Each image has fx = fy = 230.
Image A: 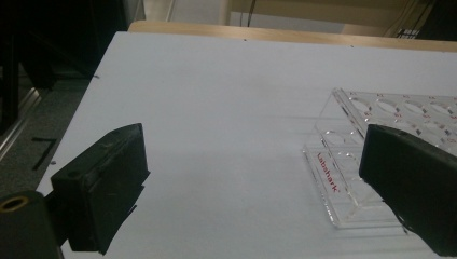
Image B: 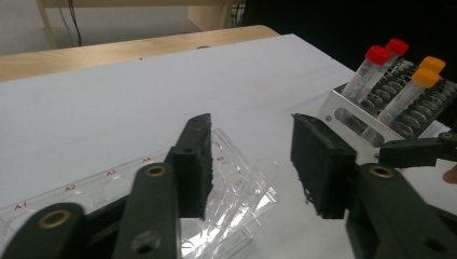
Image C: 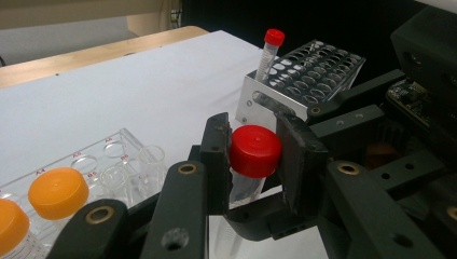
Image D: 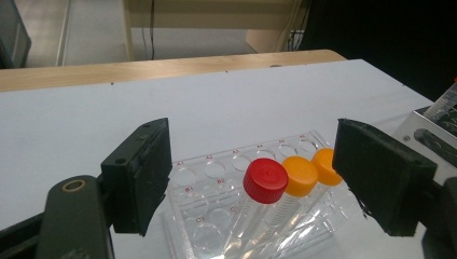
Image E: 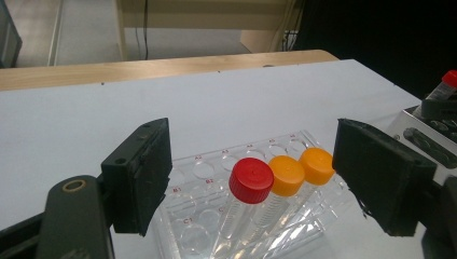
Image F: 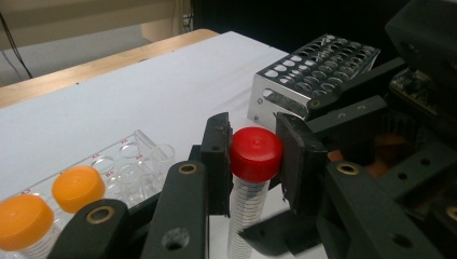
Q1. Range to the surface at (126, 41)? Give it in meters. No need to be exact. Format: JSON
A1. {"value_m": 2.13}

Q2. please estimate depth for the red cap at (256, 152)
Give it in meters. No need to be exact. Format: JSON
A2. {"value_m": 0.09}

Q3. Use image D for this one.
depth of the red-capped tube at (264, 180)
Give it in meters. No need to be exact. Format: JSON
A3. {"value_m": 0.11}

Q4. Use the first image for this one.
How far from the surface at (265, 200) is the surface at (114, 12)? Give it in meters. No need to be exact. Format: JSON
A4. {"value_m": 1.36}

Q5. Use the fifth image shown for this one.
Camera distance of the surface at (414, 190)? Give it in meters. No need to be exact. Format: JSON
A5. {"value_m": 0.07}

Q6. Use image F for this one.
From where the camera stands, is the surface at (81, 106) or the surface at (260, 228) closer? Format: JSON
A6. {"value": "surface at (260, 228)"}

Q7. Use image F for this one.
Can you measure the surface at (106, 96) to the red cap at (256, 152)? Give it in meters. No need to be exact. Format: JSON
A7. {"value_m": 0.35}

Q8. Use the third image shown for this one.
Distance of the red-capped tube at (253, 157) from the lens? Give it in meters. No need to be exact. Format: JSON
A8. {"value_m": 0.08}

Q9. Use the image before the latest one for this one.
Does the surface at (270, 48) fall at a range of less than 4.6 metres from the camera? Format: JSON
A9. {"value": true}

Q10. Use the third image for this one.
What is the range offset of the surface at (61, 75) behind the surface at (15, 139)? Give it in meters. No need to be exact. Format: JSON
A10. {"value_m": 0.10}

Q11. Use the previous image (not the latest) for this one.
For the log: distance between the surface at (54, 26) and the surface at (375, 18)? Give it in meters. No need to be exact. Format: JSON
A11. {"value_m": 2.43}

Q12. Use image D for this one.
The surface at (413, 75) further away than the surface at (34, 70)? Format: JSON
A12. {"value": true}

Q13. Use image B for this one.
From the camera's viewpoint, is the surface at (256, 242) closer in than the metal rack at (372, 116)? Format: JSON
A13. {"value": true}

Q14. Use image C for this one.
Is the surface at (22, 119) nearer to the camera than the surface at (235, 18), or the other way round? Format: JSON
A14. {"value": "surface at (22, 119)"}

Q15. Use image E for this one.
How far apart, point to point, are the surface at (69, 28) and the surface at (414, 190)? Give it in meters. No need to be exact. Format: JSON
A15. {"value_m": 2.63}

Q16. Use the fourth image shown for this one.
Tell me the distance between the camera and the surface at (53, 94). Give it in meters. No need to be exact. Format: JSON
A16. {"value_m": 0.32}

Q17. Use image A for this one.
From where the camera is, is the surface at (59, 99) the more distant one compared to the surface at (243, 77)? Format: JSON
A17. {"value": true}

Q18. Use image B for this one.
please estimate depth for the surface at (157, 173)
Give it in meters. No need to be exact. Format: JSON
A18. {"value_m": 0.07}

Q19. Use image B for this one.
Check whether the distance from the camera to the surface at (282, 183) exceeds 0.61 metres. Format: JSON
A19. {"value": false}

